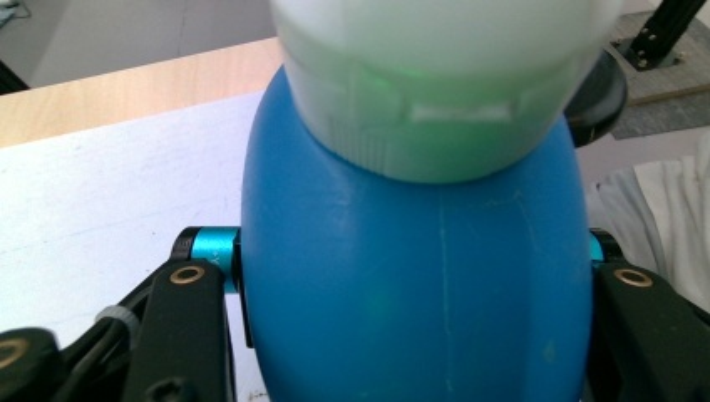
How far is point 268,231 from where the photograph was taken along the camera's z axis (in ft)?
0.239

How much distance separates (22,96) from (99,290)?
0.323 meters

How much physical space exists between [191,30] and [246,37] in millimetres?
293

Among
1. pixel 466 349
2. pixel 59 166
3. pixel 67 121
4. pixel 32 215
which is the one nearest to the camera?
pixel 466 349

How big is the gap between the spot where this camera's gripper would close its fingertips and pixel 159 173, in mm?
281

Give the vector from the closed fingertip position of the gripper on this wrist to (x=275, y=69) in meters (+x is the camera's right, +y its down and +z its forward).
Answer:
(-0.101, -0.158, 0.303)

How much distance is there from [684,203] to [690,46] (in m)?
1.290

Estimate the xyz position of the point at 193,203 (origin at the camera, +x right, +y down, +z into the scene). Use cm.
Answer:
(-13.5, 0.2, 30.2)

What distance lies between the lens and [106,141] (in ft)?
1.148

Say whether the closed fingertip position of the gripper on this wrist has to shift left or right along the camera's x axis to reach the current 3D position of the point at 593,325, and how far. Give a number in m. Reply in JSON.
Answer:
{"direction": "right", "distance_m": 0.039}

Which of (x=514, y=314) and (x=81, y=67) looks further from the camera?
(x=81, y=67)

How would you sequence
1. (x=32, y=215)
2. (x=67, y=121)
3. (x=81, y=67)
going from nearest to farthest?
(x=32, y=215) → (x=67, y=121) → (x=81, y=67)

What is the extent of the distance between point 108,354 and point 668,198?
18.88 inches

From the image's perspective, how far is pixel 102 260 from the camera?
0.280 meters

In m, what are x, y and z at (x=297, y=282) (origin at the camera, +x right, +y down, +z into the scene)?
(-0.011, 0.015, 0.067)

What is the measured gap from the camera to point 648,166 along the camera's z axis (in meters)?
0.414

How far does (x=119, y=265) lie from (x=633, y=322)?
1.031 ft

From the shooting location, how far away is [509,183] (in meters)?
0.068

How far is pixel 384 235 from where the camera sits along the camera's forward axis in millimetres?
64

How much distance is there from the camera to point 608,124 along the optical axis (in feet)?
1.774

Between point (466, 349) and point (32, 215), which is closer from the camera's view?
point (466, 349)

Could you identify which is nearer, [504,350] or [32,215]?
[504,350]

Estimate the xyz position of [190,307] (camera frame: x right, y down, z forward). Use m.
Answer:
(-0.031, 0.020, 0.067)

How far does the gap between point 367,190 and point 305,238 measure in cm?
1.5

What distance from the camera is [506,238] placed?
6.5cm

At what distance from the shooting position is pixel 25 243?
29.4 cm

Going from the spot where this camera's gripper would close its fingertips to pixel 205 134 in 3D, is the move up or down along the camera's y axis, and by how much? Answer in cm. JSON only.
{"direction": "up", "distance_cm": 7.0}
